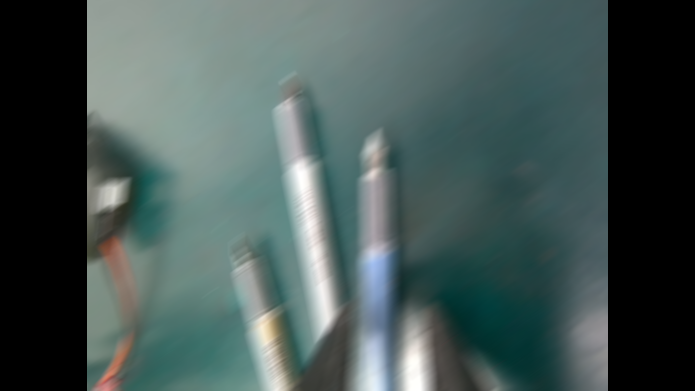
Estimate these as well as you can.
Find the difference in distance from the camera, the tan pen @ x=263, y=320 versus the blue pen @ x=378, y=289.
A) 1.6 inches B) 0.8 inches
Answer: A) 1.6 inches
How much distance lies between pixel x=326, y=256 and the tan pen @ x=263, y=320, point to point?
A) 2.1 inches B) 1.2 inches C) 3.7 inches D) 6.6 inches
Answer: A) 2.1 inches
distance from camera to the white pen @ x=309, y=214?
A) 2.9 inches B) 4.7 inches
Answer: B) 4.7 inches
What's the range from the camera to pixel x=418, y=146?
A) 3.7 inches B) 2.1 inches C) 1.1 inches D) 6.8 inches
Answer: A) 3.7 inches
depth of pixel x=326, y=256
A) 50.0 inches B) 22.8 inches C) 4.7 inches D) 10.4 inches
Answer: C) 4.7 inches
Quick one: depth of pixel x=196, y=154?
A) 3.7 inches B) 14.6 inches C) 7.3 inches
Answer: C) 7.3 inches
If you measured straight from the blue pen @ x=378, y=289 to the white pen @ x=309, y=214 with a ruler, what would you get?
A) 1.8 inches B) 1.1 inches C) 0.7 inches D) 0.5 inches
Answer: A) 1.8 inches
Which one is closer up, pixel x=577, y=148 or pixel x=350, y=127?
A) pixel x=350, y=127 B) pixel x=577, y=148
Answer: B) pixel x=577, y=148
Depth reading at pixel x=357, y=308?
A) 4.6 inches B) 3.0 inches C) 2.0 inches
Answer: A) 4.6 inches
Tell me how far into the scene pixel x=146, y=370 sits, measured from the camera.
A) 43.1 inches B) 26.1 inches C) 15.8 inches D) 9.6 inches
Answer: D) 9.6 inches
